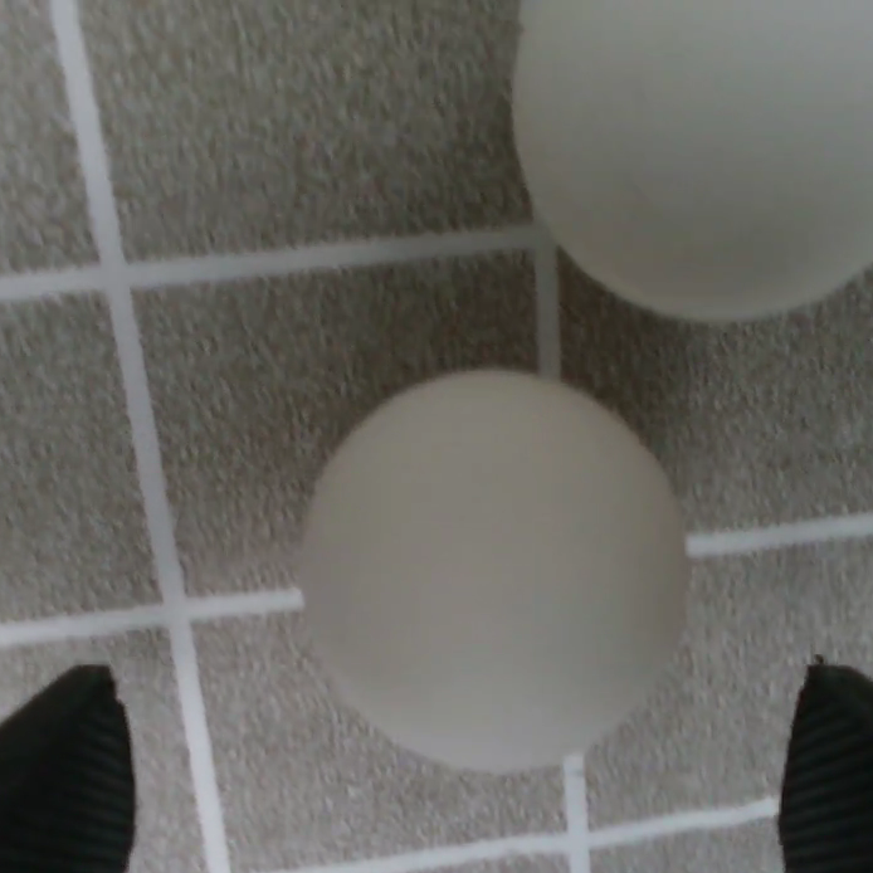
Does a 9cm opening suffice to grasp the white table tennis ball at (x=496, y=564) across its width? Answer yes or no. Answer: yes
